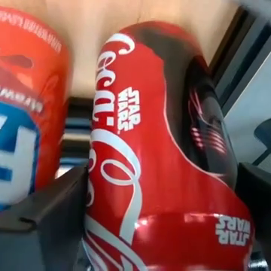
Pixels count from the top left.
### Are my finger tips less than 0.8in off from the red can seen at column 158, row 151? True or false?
False.

